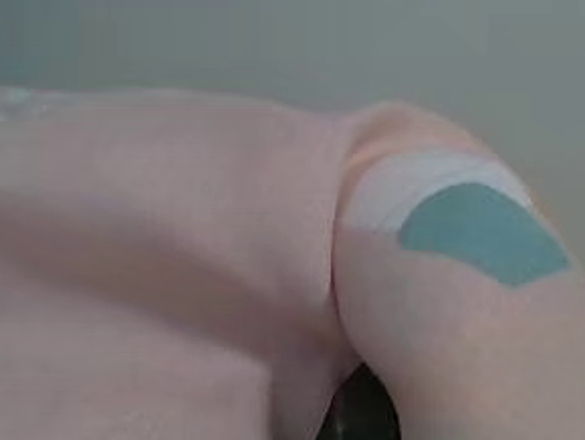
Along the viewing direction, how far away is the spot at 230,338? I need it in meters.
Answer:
around 0.105 m
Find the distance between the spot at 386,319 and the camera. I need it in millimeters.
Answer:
around 81 mm
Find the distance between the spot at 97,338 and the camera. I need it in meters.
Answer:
around 0.109 m
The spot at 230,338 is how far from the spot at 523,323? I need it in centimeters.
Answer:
around 4.3 cm
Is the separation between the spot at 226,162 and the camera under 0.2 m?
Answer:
yes
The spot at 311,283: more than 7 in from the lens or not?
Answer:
no
